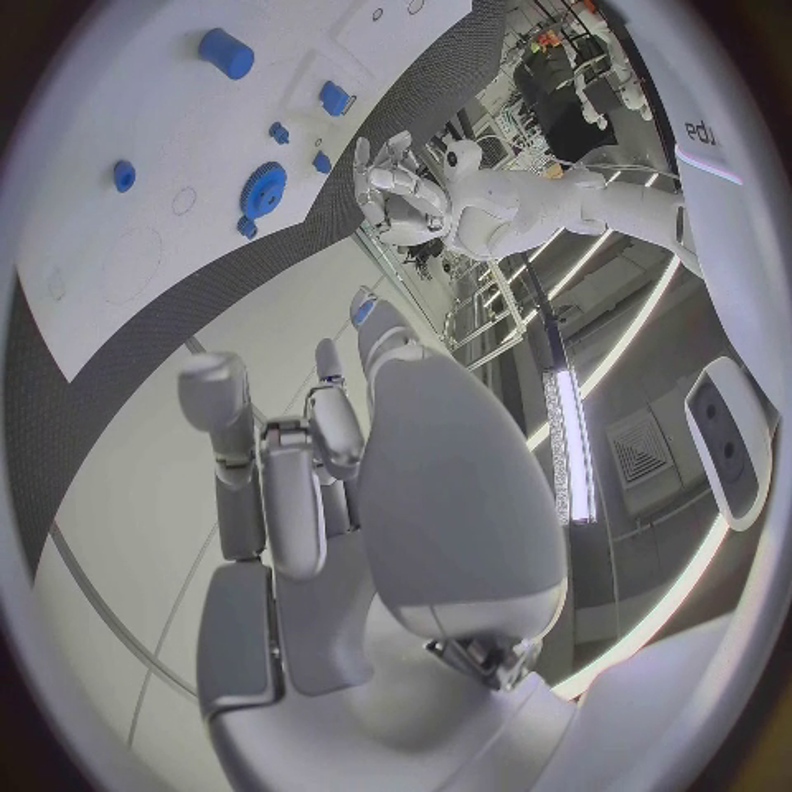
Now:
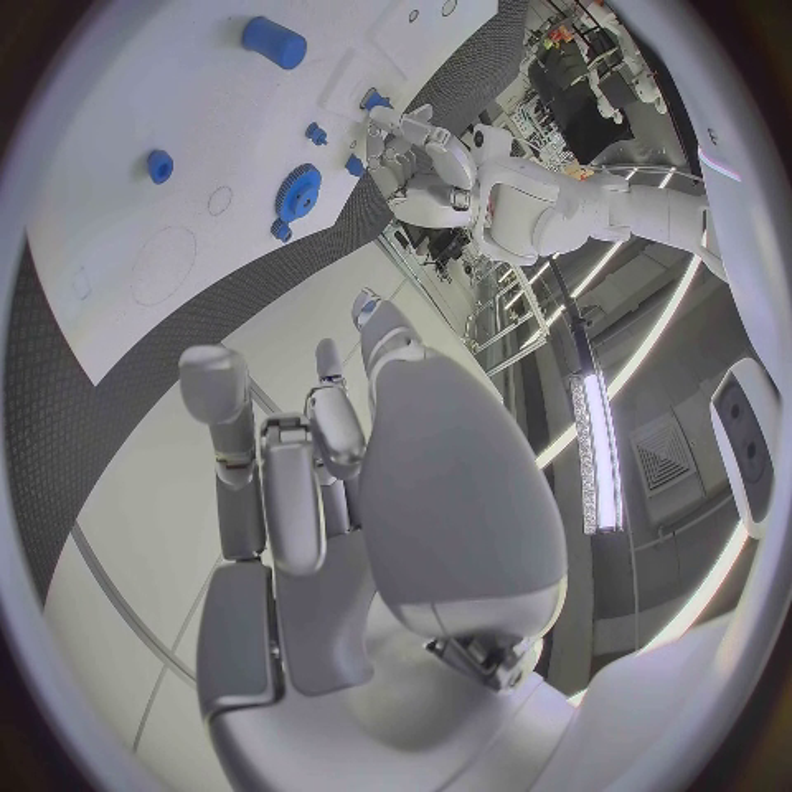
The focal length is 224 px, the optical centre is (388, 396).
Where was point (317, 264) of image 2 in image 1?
[288, 260]
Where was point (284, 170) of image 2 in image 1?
[248, 169]
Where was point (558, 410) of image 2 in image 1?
[535, 404]
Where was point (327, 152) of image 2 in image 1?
[291, 150]
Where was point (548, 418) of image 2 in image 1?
[525, 412]
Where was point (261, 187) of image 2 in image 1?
[224, 186]
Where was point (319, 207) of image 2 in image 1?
[285, 203]
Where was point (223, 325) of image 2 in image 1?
[192, 322]
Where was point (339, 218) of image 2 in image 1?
[309, 214]
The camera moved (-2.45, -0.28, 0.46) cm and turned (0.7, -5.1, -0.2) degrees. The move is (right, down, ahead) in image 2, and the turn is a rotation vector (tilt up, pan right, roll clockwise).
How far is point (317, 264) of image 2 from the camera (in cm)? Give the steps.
In image 1: (288, 260)
Lens distortion: too large to triangulate
Depth by eye ≈ 48.5 cm
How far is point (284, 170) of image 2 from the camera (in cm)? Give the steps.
In image 1: (248, 169)
Lens distortion: too large to triangulate
Depth by eye ≈ 16.8 cm
